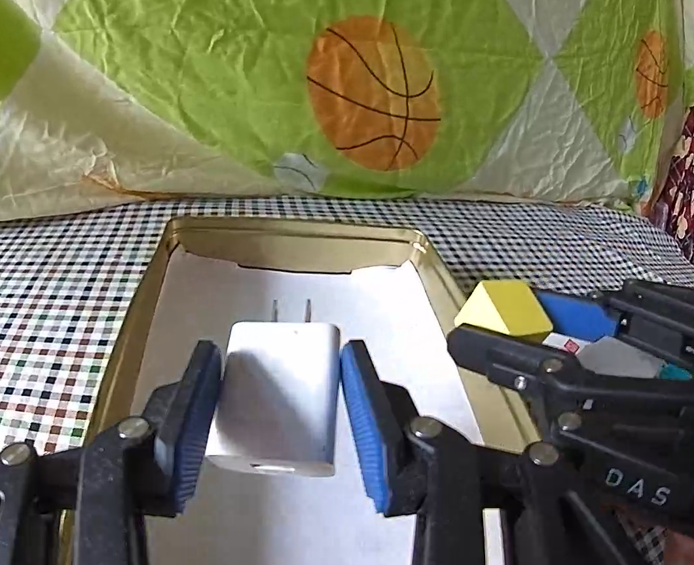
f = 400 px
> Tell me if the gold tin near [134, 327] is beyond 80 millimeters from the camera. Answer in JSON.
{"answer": true}
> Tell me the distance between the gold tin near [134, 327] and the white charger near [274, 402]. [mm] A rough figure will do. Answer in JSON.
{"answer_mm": 130}
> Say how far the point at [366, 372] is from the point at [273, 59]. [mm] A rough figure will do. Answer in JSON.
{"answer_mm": 311}
